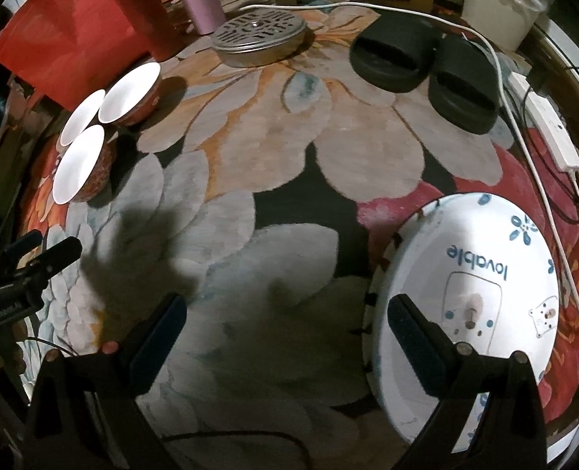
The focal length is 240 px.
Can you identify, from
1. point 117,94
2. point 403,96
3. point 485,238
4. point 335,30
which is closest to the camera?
point 485,238

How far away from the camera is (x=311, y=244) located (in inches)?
7.77

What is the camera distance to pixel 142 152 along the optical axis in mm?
251

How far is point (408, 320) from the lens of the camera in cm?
8.8

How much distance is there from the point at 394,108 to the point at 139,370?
0.973ft

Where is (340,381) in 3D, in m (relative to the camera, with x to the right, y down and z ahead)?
(0.042, 0.119, 0.166)

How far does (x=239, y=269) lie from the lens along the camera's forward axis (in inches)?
7.85

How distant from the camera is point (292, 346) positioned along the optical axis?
0.586ft

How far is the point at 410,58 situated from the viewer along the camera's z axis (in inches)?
7.74

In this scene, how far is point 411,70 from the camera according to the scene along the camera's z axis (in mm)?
208

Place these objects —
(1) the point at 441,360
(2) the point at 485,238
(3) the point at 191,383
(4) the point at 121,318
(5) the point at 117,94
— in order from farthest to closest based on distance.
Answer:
(5) the point at 117,94 → (4) the point at 121,318 → (3) the point at 191,383 → (2) the point at 485,238 → (1) the point at 441,360

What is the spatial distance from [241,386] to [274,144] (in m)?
0.227

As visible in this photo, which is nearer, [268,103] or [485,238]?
[485,238]

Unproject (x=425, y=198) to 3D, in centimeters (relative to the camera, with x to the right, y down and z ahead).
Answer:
(12.5, -3.3, 19.4)

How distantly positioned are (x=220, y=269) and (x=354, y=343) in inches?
5.05

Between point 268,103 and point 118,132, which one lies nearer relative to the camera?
point 268,103

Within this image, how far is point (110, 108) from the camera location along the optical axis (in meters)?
0.242

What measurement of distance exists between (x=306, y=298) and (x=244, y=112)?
0.206m

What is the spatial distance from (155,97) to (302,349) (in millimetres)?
332

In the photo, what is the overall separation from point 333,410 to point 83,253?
336mm

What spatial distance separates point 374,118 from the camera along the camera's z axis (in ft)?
0.725

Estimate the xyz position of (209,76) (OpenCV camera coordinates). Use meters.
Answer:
(-0.112, -0.223, 0.272)
